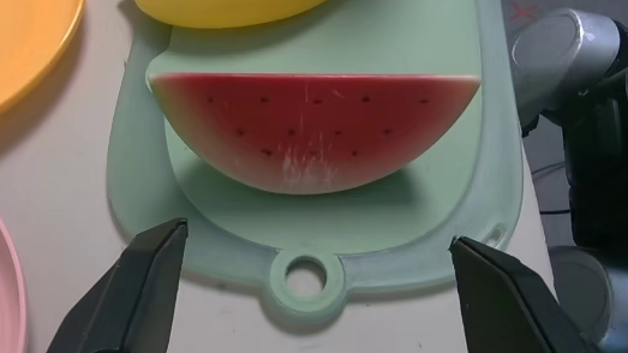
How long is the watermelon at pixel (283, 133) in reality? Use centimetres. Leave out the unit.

11.1

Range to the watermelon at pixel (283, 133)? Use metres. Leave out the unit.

0.194

